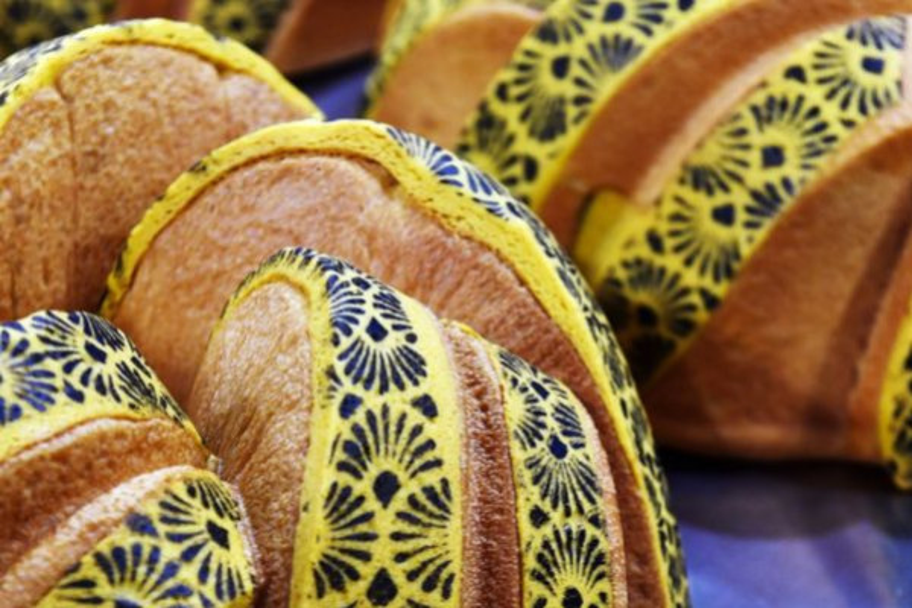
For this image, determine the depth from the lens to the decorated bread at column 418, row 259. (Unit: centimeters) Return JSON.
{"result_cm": 34.9}
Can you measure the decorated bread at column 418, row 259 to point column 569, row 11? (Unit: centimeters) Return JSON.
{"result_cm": 9.5}
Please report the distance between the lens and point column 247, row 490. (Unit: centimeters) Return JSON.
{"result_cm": 31.3}
